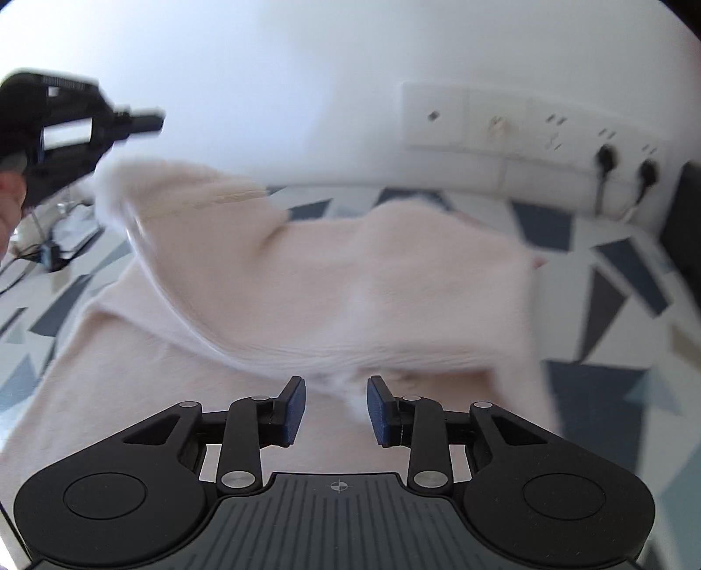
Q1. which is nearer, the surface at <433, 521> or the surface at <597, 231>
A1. surface at <433, 521>

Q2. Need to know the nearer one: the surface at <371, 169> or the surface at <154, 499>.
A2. surface at <154, 499>

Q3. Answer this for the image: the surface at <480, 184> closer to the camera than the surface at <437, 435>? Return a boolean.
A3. false

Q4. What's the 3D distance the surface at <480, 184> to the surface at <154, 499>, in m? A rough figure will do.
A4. 0.48

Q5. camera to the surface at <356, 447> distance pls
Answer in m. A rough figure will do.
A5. 0.18

